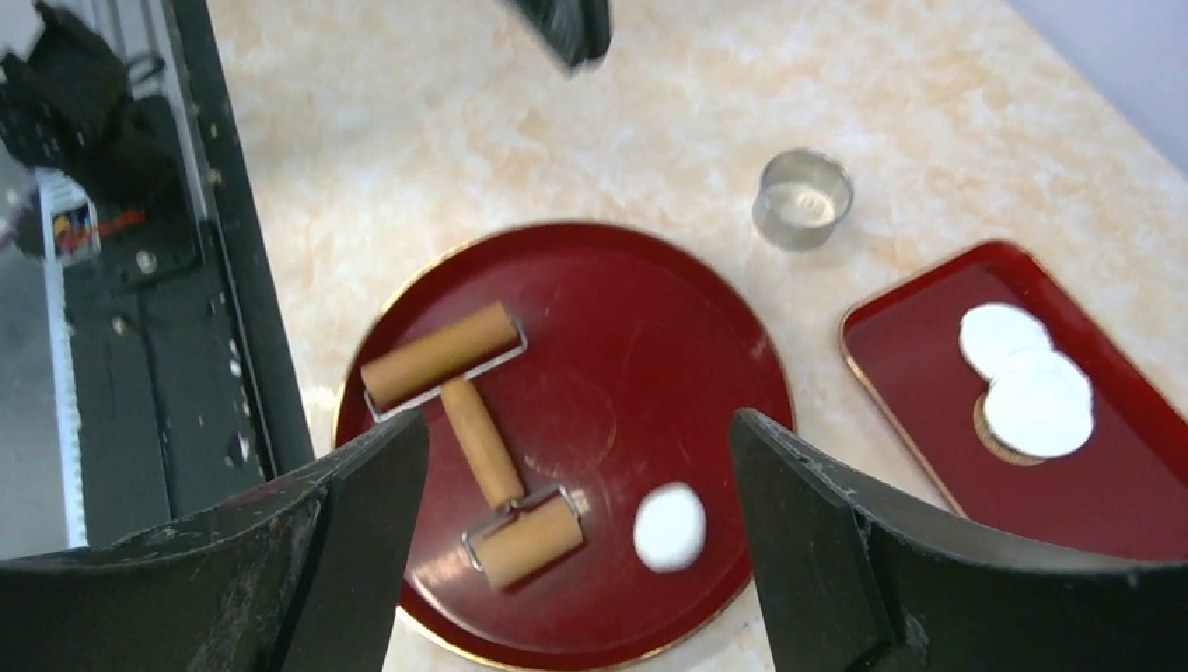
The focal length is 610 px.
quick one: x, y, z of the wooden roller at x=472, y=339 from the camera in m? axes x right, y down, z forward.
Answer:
-0.084, -0.001, 0.418
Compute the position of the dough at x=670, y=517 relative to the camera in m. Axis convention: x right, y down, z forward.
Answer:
0.046, 0.108, 0.371
